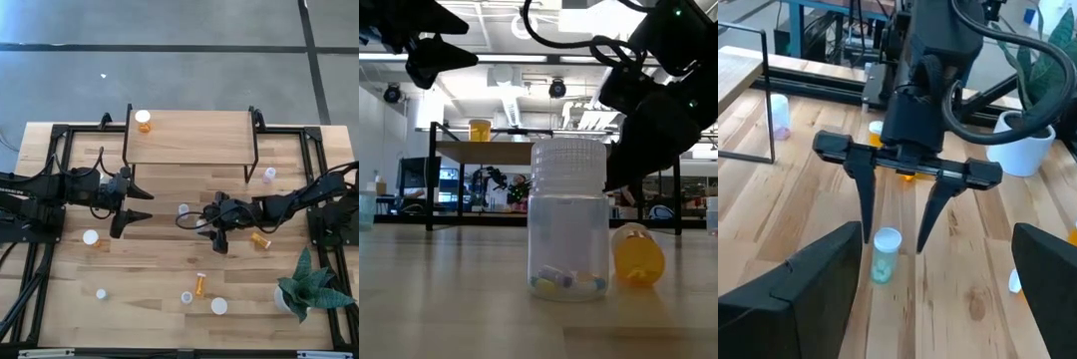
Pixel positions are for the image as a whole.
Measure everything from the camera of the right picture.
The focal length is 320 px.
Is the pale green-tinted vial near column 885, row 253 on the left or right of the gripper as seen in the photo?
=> left
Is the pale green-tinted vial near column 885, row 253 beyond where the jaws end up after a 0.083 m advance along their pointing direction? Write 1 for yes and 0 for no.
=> 1
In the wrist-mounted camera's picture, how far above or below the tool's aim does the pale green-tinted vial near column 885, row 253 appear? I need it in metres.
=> 0.115 m down
